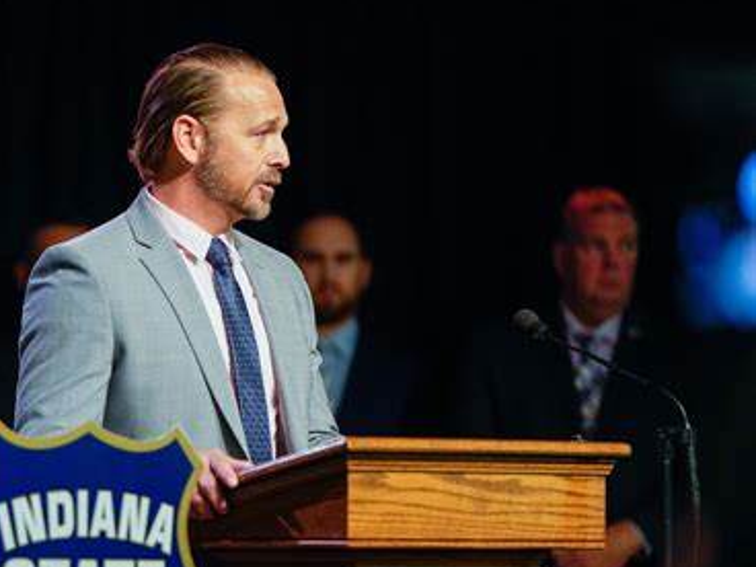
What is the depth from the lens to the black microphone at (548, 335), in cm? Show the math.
Opposite edges: (517, 311), (693, 425)
Real size across the view: about 40.5 cm
Size in the image = sqrt((693 - 517)^2 + (425 - 311)^2) = 210 px
Focal length: about 3360 px
Distance = focal length * real size / size in the image = 3360 * 40.5 / 210 = 648.0 cm
